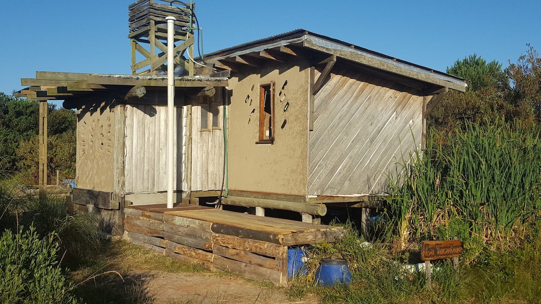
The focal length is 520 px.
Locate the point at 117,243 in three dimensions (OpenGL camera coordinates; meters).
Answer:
(-3.10, -1.85, -10.58)

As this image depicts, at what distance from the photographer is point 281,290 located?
695 cm

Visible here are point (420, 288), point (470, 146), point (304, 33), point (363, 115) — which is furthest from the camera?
point (363, 115)

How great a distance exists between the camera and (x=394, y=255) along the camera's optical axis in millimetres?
7309

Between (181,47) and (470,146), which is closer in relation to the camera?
(470,146)

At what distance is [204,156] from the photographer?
12.1m

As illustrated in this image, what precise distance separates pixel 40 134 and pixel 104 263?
5.55m

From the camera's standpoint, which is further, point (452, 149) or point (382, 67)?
point (382, 67)

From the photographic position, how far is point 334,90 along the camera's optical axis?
10531 mm

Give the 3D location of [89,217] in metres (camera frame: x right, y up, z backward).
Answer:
(-3.44, -1.25, -9.95)

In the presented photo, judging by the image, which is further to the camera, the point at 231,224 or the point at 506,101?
the point at 506,101

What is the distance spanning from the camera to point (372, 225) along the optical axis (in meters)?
10.6

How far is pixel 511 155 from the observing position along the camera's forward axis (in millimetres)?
7445

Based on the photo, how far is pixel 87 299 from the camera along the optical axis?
21.3 feet

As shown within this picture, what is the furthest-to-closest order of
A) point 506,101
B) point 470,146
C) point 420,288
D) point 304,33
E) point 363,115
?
1. point 506,101
2. point 363,115
3. point 304,33
4. point 470,146
5. point 420,288

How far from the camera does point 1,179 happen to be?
8.59m

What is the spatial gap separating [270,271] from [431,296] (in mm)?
2183

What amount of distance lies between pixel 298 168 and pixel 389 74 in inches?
120

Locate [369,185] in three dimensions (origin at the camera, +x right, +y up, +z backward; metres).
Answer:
(2.16, -0.73, -11.46)

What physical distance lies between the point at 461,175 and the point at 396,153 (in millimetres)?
4363

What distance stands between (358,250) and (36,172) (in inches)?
811

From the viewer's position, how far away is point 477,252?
23.0 ft

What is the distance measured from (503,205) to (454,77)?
5.61 m
